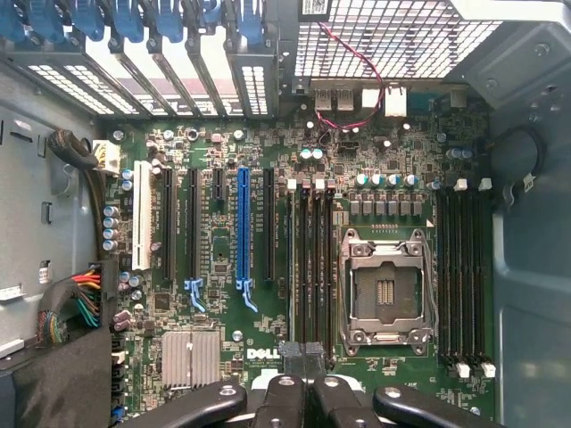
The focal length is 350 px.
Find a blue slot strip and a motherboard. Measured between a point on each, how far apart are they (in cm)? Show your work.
Blue slot strip: pixel (243, 269), depth ≈ 28.4 cm
Motherboard: pixel (260, 235), depth ≈ 29.2 cm
Difference across the image ≈ 3.0 cm
Depth difference = 29.2 - 28.4 = 0.8 cm
Straight-line distance = √(difference across the image² + depth difference²) = √(3.0² + 0.8²) = 3.1 cm
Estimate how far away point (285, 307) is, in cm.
28.9
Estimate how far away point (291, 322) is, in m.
0.28
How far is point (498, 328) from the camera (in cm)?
28.7
